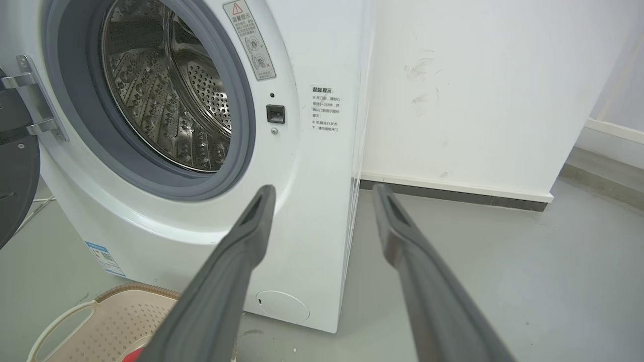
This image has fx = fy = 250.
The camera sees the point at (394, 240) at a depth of 8.7 cm.
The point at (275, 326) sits 54.9 cm from the camera.
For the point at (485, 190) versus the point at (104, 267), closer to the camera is the point at (104, 267).
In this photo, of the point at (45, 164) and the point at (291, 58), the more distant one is the point at (45, 164).
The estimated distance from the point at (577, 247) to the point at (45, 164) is 137.5 cm.
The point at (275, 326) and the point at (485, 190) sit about 81.5 cm from each other.
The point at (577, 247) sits 73.5 cm from the camera.
